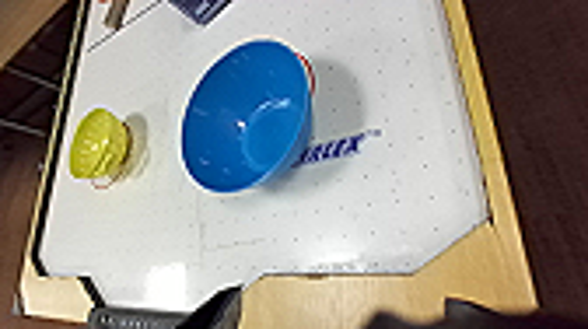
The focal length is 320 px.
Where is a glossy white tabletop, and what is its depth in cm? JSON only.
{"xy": [386, 211], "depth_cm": 26.4}
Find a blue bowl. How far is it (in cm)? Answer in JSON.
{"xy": [246, 113], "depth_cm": 36.8}
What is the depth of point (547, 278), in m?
0.769
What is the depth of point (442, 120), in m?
0.258
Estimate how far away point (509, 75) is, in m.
0.920
